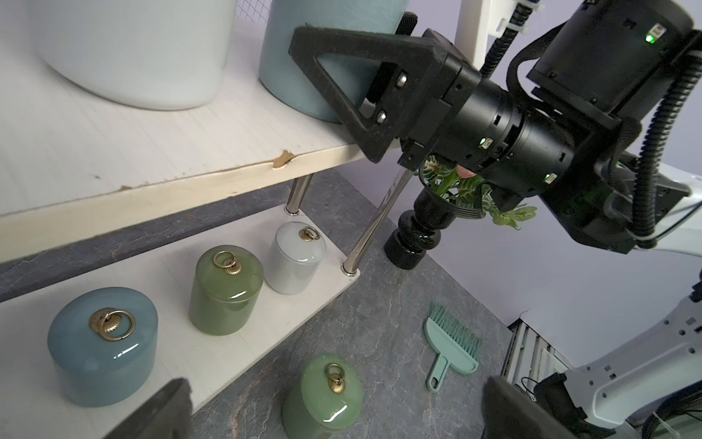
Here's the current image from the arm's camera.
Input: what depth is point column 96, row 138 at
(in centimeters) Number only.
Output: 9.9
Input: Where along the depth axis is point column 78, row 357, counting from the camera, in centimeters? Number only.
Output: 21.2
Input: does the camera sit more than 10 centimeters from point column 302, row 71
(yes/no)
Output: Yes
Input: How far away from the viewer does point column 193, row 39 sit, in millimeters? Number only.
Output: 115
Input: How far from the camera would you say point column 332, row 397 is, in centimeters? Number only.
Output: 33.3
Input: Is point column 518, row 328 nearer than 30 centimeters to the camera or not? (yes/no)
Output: No
